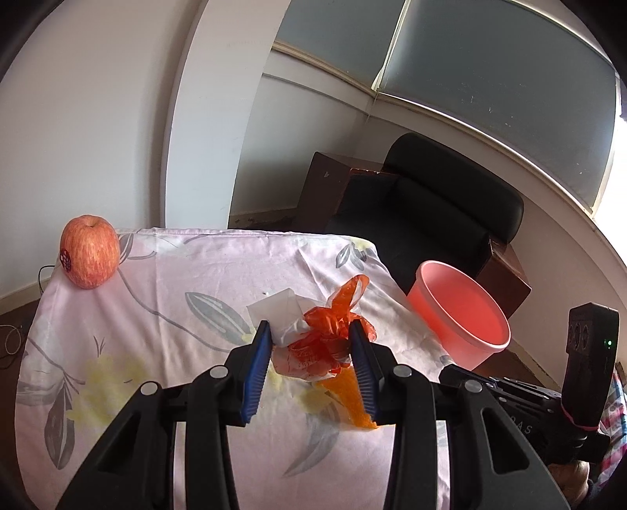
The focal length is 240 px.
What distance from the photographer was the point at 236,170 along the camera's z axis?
808mm

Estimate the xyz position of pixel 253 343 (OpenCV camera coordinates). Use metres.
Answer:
(-0.025, 0.033, 0.098)

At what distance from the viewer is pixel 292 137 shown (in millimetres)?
1158

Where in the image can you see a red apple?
(90, 251)

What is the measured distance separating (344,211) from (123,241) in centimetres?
80.4

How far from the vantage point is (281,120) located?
3.413 ft

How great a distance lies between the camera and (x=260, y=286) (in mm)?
294

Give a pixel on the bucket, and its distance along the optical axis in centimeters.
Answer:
[459, 314], 45.4 centimeters

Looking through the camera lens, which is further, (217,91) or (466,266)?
(466,266)

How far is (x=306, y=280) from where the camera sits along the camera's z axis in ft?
1.080

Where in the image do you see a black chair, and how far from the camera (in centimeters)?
[431, 220], 104.7 centimeters

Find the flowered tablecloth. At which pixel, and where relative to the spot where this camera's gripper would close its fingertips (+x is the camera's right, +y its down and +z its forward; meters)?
[176, 314], offset (-0.139, 0.015, 0.089)

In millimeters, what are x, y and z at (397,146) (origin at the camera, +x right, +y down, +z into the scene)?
(469, -650, 1144)

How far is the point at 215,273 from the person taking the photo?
0.931 feet

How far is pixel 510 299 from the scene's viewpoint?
1.747 ft

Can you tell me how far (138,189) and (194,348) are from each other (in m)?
0.774

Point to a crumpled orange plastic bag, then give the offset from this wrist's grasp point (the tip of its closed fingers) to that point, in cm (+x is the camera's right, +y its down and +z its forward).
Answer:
(325, 341), offset (0.7, 0.2, -1.6)

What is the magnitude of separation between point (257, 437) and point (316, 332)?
4.72 inches

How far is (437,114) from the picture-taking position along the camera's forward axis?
105.1cm

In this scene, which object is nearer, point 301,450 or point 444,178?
point 301,450

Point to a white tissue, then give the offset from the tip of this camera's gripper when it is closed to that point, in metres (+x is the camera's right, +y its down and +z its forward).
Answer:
(278, 314), offset (-0.016, -0.010, -0.008)

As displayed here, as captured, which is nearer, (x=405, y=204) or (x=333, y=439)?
(x=333, y=439)

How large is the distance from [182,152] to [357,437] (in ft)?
2.662
